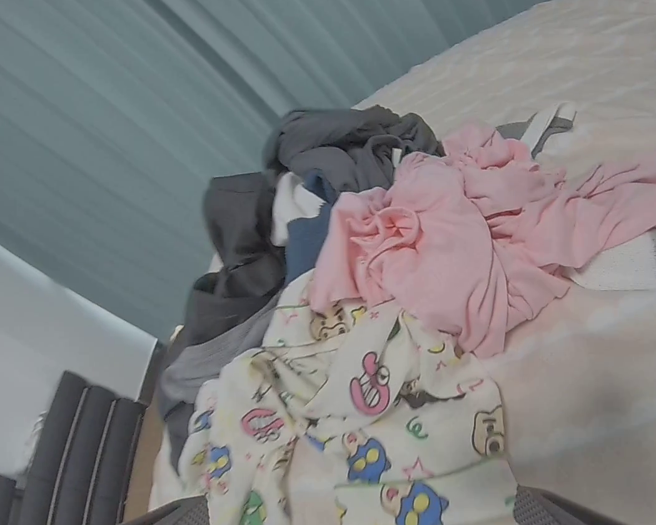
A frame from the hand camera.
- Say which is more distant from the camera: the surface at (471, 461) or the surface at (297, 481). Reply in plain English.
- I'd go with the surface at (297, 481).
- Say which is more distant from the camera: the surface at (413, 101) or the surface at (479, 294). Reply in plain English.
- I'd go with the surface at (413, 101).
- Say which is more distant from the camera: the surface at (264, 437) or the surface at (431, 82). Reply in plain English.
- I'd go with the surface at (431, 82).
